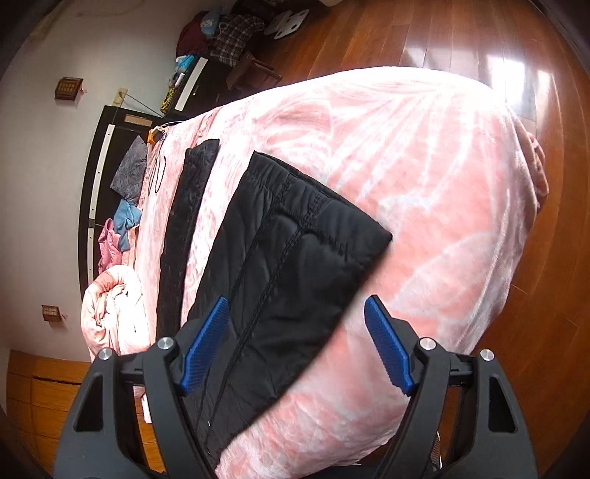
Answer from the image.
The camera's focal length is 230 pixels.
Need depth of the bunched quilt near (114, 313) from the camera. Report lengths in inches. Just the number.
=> 31.5
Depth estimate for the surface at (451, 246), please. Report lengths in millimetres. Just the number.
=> 107
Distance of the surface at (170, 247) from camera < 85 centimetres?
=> Yes
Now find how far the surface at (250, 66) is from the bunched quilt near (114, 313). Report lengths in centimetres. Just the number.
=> 151.3
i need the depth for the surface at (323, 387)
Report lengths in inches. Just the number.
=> 5.8
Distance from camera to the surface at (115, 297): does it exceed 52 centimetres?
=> Yes
